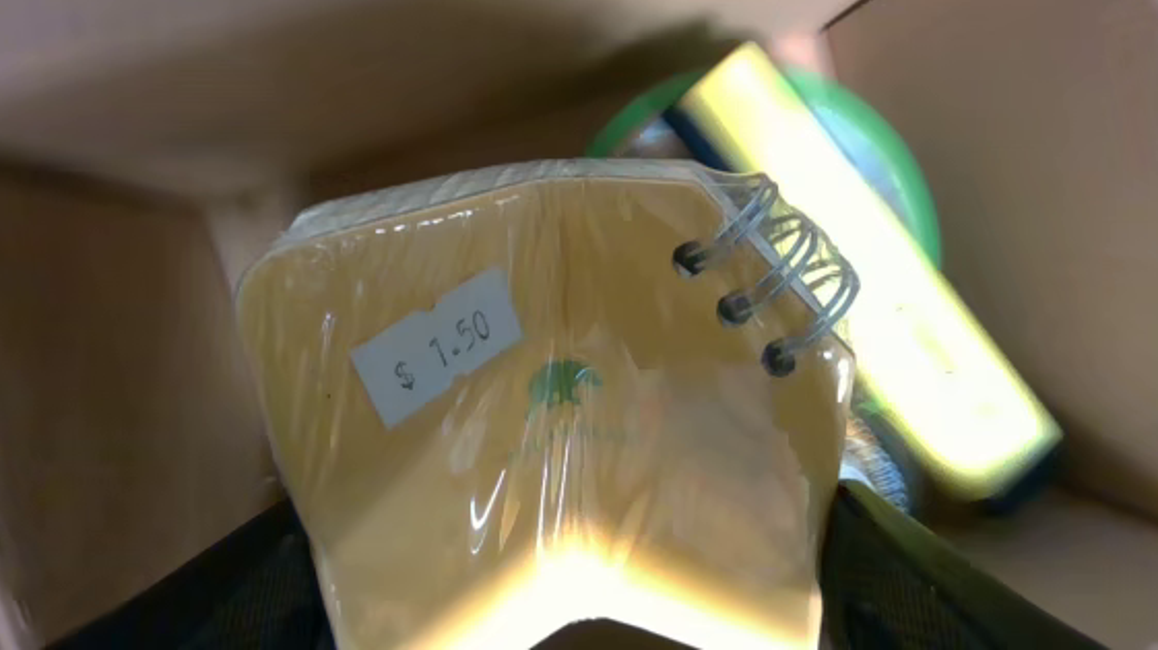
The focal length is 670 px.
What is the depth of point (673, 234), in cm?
7.8
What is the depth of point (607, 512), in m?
0.086
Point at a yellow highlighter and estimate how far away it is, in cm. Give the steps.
Pixel: (971, 419)
Edges: (705, 76), (1018, 481)
Span in the image = √((1018 - 705)² + (481 - 76)²) = 512 px
Real span ≈ 11.7 cm
Distance = focal length · real span / span in the image = 670 · 11.7 / 512 = 15.3 cm
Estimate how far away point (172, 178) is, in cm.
14.4
